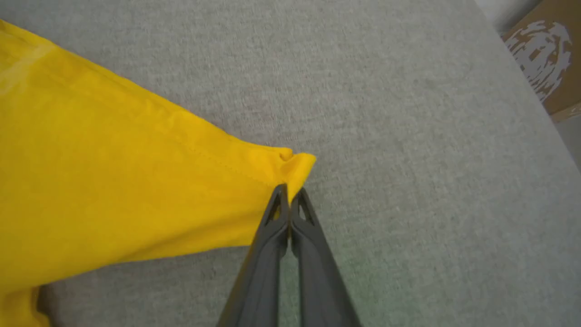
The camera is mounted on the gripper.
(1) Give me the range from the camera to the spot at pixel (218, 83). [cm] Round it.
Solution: 13 cm
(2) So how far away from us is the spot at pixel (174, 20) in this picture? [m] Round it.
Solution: 0.15 m
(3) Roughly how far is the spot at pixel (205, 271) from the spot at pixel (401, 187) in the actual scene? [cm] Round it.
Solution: 11 cm
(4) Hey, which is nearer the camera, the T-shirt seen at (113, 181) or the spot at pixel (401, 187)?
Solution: the T-shirt seen at (113, 181)
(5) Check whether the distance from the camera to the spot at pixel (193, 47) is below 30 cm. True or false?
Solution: true
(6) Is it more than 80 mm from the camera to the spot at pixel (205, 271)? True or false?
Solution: true
